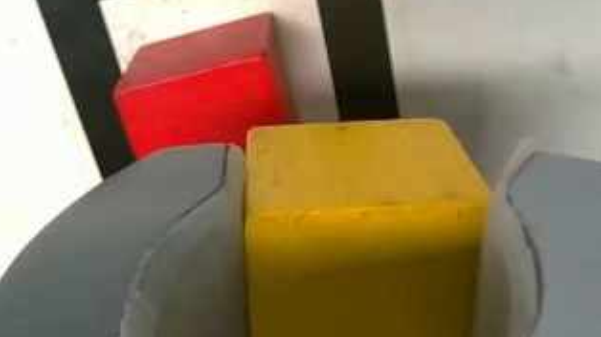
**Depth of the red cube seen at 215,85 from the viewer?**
18.6 cm.

